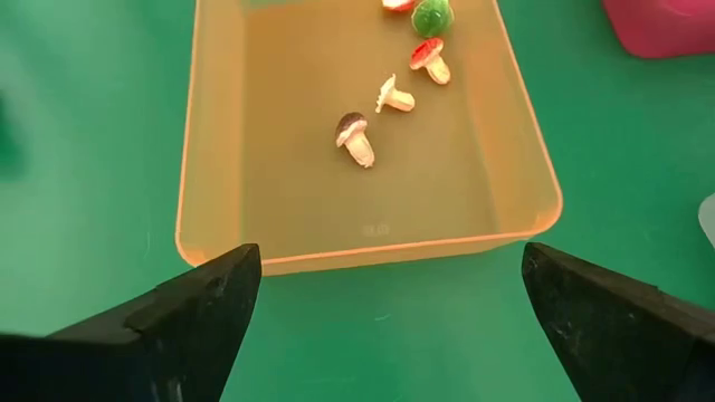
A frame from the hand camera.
Is distance camera to the spot at pixel (116, 181) smaller than 500 millimeters?
=> yep
What's the additional depth of the spot at pixel (153, 180) compared with the spot at pixel (434, 312)?
=> approximately 44 millimeters
How far is the spot at pixel (116, 181) from the spot at pixel (434, 312)?
=> approximately 241 millimeters
